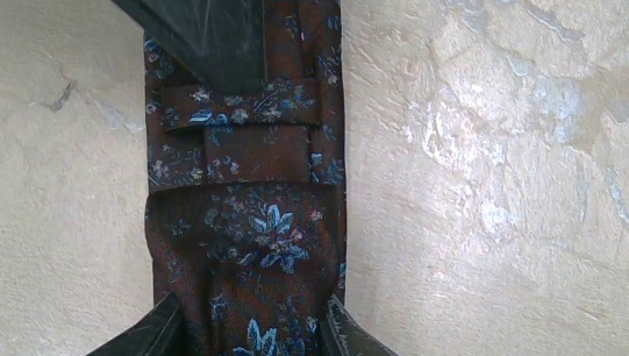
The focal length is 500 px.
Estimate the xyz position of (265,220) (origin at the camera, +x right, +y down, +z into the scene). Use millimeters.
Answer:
(-13, 11, 129)

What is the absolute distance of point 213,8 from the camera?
11.4cm

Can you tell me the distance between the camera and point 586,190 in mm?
177

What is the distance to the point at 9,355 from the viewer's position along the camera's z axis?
15.2 centimetres

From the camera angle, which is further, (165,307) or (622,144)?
(622,144)

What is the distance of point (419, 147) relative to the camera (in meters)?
0.174

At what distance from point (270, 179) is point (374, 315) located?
0.057 m

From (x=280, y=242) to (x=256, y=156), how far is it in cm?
3.8

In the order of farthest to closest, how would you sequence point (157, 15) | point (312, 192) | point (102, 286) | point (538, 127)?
point (538, 127) → point (102, 286) → point (312, 192) → point (157, 15)

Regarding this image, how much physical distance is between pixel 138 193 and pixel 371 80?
0.288 ft

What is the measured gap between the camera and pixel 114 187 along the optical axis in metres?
0.164

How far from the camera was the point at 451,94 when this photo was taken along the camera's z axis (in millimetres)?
178

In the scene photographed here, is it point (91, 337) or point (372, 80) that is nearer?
point (91, 337)

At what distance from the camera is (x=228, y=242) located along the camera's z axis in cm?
12.7

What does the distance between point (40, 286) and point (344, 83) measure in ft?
0.402

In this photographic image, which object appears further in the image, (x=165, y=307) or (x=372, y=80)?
(x=372, y=80)

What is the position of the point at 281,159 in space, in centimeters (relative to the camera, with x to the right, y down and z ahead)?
(-1.0, -0.5, 15.6)

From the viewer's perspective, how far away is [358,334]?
0.332 ft

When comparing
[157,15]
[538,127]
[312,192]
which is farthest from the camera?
[538,127]

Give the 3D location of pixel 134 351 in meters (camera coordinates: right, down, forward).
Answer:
(-0.033, 0.032, 0.088)

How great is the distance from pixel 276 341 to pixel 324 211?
0.037 meters

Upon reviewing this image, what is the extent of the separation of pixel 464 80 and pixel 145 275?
127 mm

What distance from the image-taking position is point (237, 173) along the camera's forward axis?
0.153m
